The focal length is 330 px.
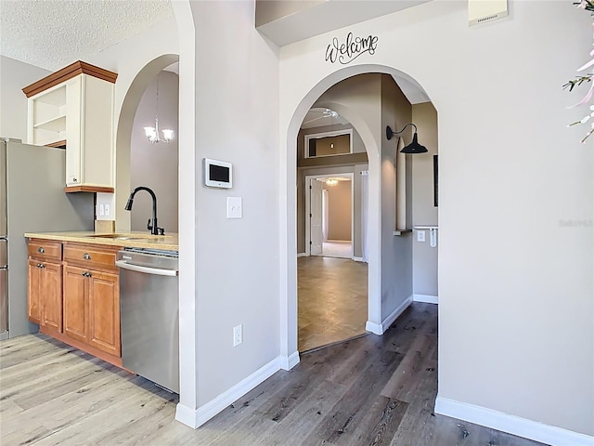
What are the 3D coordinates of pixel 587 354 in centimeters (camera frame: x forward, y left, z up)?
(151, -134, -61)

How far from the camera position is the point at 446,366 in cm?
183

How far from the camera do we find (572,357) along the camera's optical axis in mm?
1540

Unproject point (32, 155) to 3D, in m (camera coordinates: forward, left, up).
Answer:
(2.98, 2.42, 0.61)

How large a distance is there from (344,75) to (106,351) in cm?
250

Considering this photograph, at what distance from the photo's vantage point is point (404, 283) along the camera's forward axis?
393 centimetres

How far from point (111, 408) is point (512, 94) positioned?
2.73m

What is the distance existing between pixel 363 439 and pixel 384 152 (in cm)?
248

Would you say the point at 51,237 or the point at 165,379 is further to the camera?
the point at 51,237

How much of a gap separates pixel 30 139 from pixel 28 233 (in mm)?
1201

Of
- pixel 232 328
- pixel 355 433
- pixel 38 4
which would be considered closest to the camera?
pixel 355 433

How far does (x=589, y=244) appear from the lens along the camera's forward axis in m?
1.49

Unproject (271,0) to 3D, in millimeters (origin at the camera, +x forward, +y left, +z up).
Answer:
(2068, 161, 1406)

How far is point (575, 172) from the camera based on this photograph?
1.51 metres

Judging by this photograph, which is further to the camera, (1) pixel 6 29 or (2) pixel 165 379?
(1) pixel 6 29

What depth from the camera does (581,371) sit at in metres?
1.52

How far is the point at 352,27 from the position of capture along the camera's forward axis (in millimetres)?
2057

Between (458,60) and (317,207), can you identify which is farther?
(317,207)

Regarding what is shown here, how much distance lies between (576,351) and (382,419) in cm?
99

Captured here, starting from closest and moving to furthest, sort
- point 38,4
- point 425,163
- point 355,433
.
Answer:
point 355,433 < point 38,4 < point 425,163

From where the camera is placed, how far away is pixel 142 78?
297 cm

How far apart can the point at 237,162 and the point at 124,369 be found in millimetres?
1601

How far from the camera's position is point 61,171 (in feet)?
10.5
